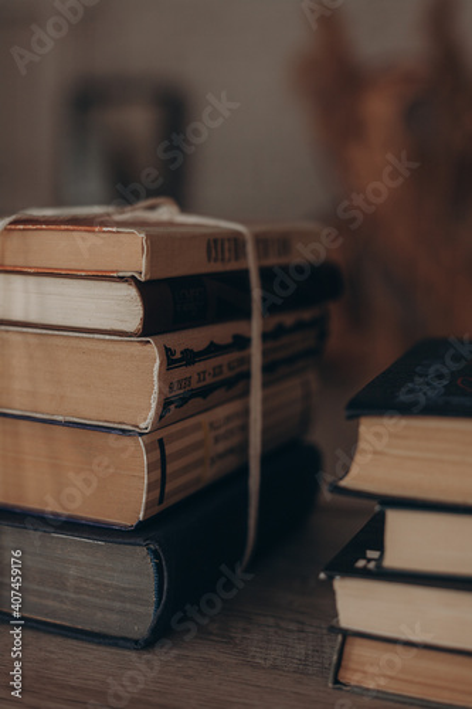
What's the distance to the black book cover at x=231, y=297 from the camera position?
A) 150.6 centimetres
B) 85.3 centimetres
B
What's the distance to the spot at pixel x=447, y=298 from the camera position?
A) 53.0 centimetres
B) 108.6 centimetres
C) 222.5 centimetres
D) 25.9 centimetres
B
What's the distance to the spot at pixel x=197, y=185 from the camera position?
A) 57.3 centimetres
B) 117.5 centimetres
B
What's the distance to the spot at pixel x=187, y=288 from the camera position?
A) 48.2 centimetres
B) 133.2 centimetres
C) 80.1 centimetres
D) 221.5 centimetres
C
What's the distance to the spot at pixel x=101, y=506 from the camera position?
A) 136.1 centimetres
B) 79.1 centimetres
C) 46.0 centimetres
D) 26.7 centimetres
B
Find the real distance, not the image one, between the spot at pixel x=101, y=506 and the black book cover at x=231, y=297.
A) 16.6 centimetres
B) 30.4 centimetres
A
